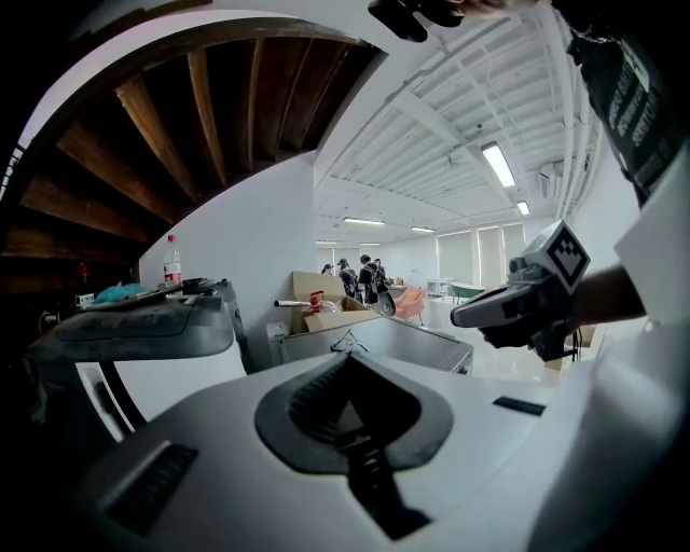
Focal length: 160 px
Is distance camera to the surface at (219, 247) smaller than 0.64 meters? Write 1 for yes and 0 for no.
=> 0
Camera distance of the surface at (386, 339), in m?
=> 0.64 meters.
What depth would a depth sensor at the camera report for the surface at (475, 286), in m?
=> 5.06 meters.
